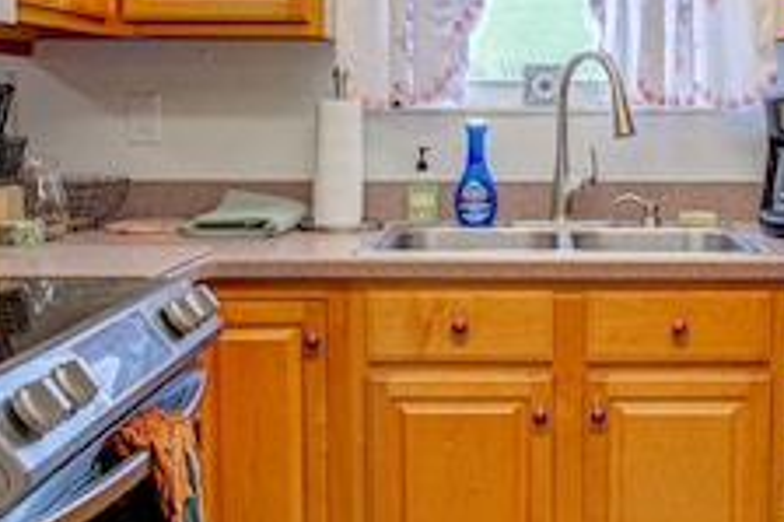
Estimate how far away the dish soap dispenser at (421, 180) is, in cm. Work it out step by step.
Edges: (423, 146), (422, 224)
Real span ≈ 19.1 cm
Apparent span = √((423 - 422)² + (224 - 146)²) = 78 px
Focal length ≈ 1100 px
Distance = focal length × real span / apparent span = 1100 × 19.1 / 78 = 269.4 cm
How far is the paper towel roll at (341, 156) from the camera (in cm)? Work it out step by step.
Edges: (340, 98), (337, 230)
Real span ≈ 30.8 cm
Apparent span = √((340 - 337)² + (230 - 98)²) = 132 px
Distance = focal length × real span / apparent span = 1100 × 30.8 / 132 = 256.7 cm
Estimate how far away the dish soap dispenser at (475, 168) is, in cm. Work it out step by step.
Edges: (476, 119), (475, 228)
Real span ≈ 26.0 cm
Apparent span = √((476 - 475)² + (228 - 119)²) = 109 px
Distance = focal length × real span / apparent span = 1100 × 26.0 / 109 = 262.4 cm
